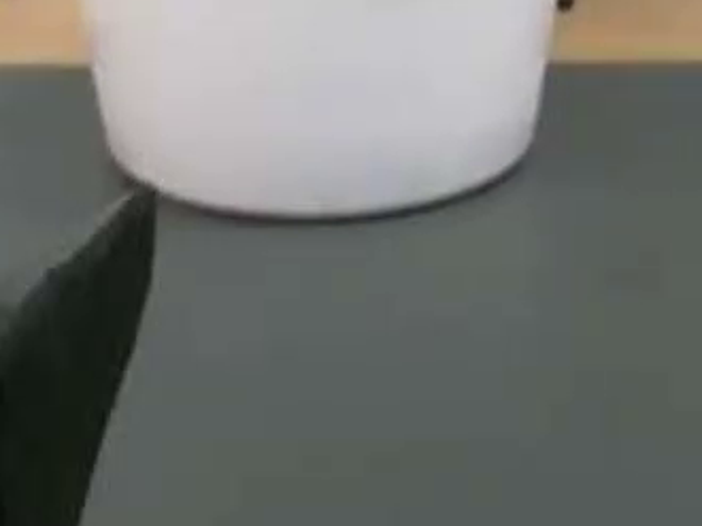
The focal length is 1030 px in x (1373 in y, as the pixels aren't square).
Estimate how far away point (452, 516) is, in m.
0.253
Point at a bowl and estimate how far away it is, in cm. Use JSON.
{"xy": [322, 15], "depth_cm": 36.0}
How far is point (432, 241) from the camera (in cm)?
38.4
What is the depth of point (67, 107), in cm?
50.3
